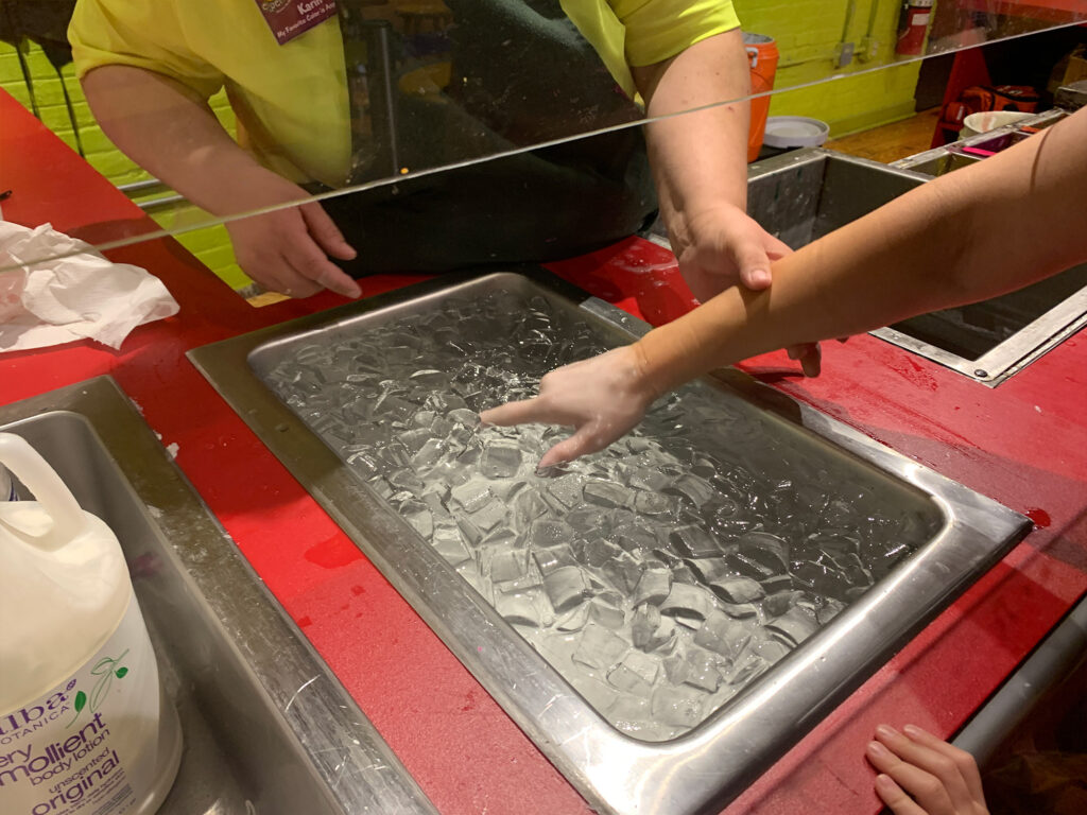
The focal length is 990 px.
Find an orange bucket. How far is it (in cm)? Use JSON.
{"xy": [760, 85], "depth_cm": 244.1}
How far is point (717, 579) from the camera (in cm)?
254.7
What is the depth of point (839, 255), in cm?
225.5
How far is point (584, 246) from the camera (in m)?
3.593
